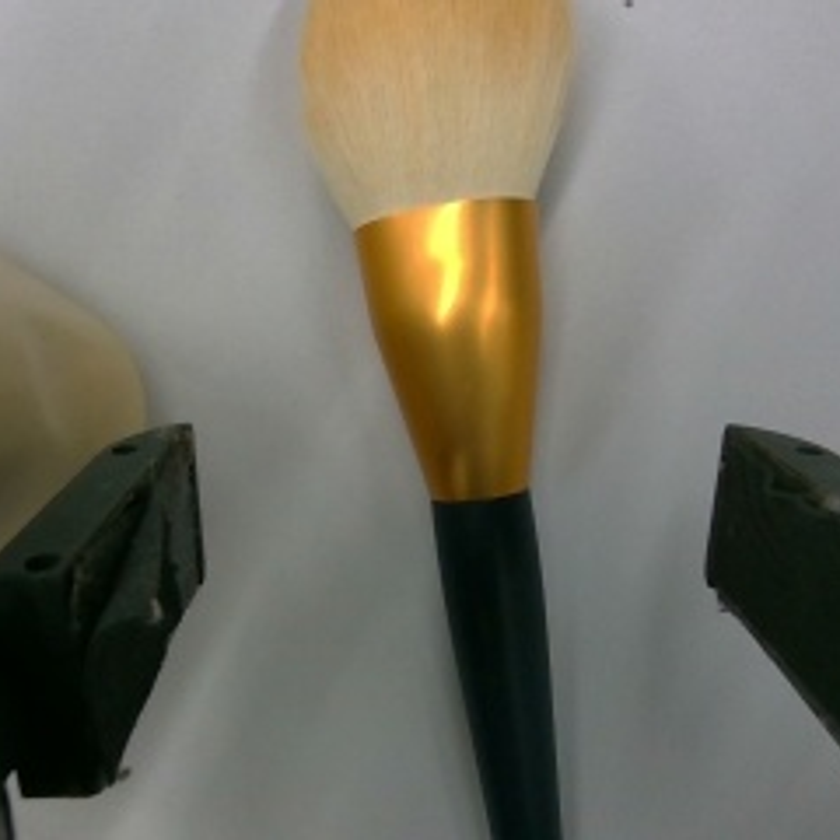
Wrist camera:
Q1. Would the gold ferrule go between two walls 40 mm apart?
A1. yes

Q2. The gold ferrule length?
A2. 46 mm

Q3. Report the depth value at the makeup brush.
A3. 109 mm

